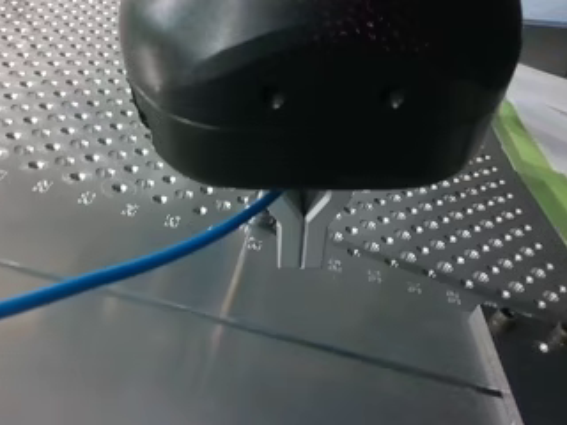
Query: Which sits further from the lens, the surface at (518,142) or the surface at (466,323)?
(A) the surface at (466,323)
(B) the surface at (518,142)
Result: B
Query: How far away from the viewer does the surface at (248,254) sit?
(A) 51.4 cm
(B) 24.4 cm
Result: B
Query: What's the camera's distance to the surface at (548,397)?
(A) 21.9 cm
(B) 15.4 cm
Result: A
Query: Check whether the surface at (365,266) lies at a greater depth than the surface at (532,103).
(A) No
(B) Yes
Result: A
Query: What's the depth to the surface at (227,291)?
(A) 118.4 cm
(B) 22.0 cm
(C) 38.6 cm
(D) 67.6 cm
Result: B
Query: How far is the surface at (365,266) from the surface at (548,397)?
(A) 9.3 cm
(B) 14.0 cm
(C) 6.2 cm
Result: A
